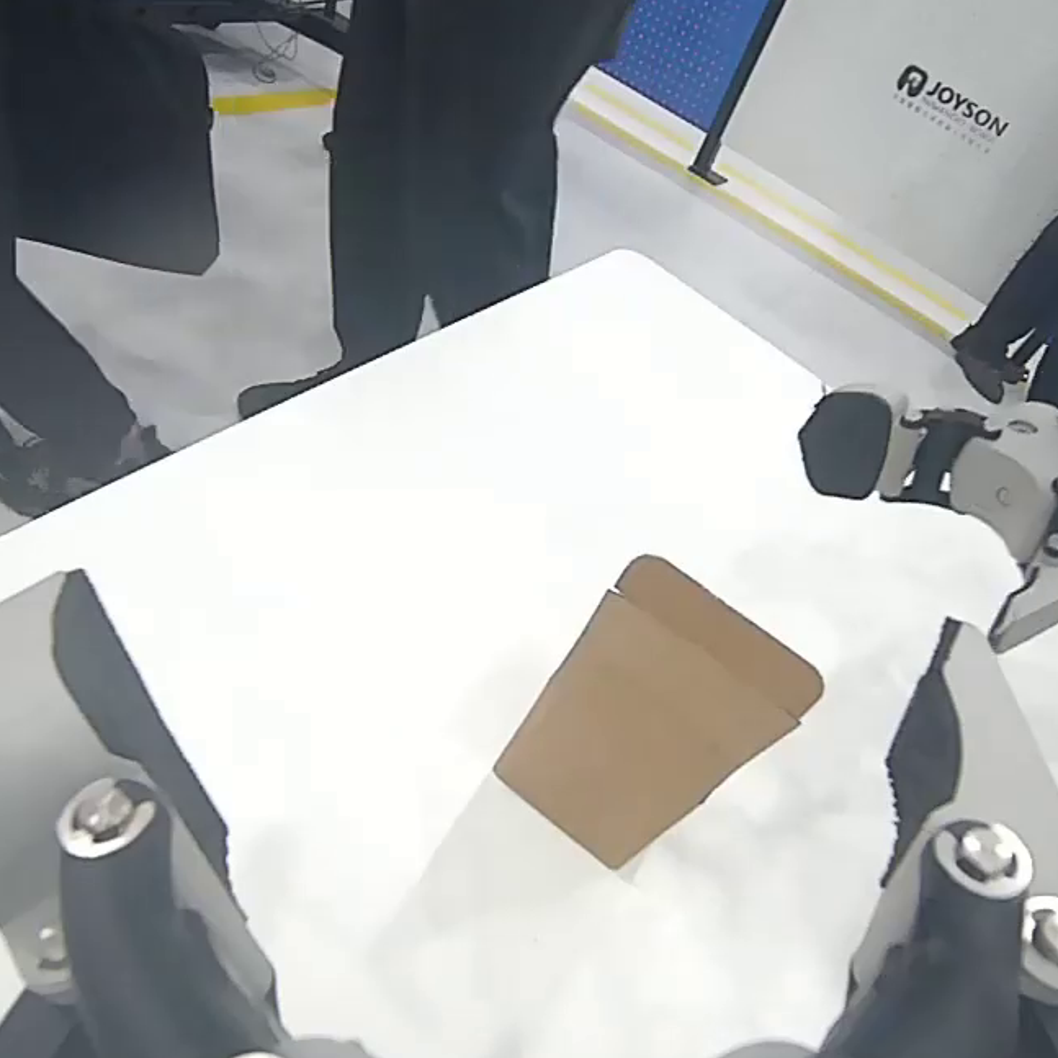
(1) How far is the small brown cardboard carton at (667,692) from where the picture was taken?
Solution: 299 mm
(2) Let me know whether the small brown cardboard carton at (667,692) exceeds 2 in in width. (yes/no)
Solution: Yes
